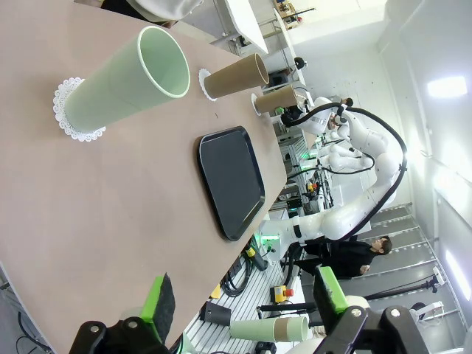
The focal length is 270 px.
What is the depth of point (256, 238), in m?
1.118
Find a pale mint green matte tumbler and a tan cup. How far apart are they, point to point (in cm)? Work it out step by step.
Pale mint green matte tumbler: pixel (146, 74), depth ≈ 22.8 cm
Tan cup: pixel (246, 74), depth ≈ 61.8 cm
Gap in the image plane ≈ 19.2 cm
Depth gap = 61.8 - 22.8 = 39.0 cm
Total distance = sqrt(gap in the image plane^2 + depth gap^2) = sqrt(19.2^2 + 39.0^2) = 43.5 cm
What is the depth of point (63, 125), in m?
0.292
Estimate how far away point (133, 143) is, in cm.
41.1
